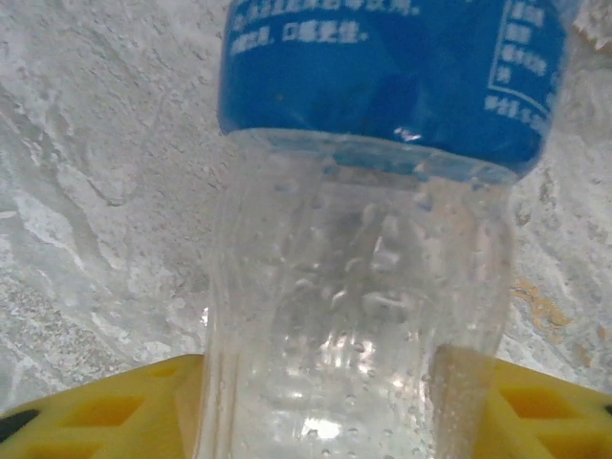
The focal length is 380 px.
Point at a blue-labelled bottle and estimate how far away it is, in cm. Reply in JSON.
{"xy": [385, 120], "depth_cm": 6.9}
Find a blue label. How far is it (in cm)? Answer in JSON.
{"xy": [400, 69], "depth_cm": 6.7}
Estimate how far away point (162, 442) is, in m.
0.068
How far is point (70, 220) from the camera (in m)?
0.127
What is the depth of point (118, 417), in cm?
7.0
